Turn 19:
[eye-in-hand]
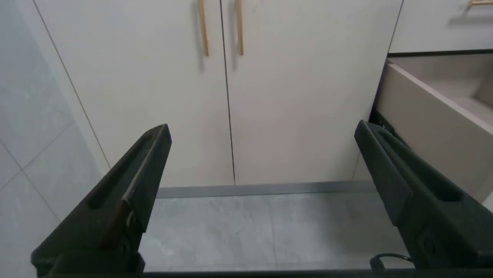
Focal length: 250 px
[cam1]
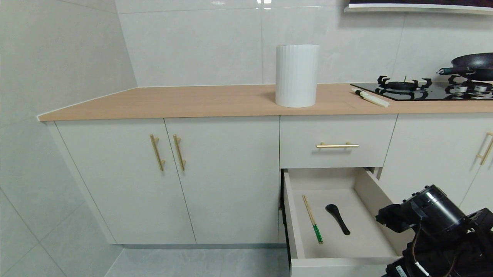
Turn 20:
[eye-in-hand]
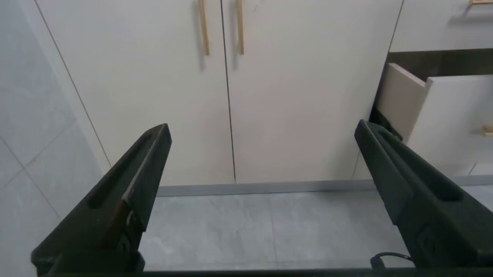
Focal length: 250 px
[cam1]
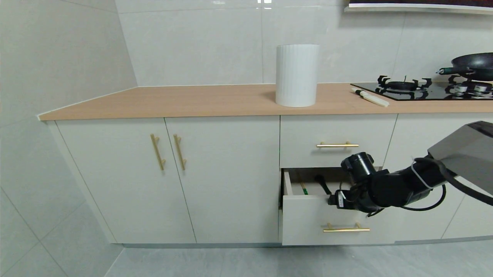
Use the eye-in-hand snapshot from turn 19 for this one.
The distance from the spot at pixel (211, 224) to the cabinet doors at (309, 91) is five hundred eighty-eight millimetres.
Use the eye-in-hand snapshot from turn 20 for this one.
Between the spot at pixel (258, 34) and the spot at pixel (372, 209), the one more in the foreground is the spot at pixel (258, 34).
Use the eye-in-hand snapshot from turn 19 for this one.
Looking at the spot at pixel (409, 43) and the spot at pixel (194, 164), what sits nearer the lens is the spot at pixel (409, 43).
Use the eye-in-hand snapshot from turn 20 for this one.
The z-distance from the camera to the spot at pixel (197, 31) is five hundred eighty-seven millimetres.
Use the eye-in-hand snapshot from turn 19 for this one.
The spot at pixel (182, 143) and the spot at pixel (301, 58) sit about four hundred thirty-three millimetres from each other.
